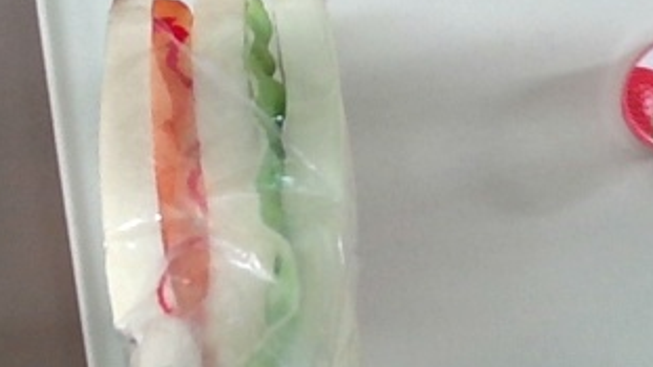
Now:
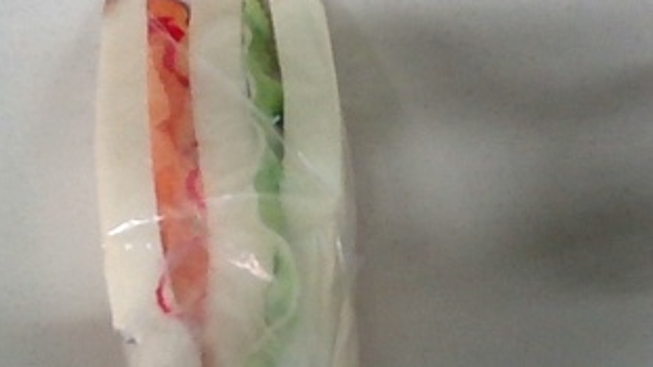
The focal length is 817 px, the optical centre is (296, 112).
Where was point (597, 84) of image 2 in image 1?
[518, 87]
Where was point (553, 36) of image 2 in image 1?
[493, 58]
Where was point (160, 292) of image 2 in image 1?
moved
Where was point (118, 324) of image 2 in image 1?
moved
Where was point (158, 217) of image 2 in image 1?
moved
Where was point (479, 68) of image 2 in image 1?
[450, 76]
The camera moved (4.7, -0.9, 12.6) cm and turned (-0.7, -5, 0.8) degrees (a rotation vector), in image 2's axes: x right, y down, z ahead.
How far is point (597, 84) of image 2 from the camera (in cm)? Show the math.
Same point in image 1: (518, 87)
Lens distortion: small
With the camera's turn undone = (518, 87) rotated by (0.7, 5, -0.8) degrees = (596, 72)
Shift in y = 72 - 84 = -12 px
Pixels from centre = 72 - 112 = -40 px
Depth = (focal length × move down - pixels from centre × move ahead) / shift = (817 × (-0.9) - (-40) × 12.6) / (-12) = (-735.3 - (-504)) / (-12) = -231.3 / (-12) = 19.3 cm
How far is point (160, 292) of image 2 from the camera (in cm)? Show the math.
Same point in image 1: it moved, so can't triangulate
Depth by eye ≈ 13.1 cm
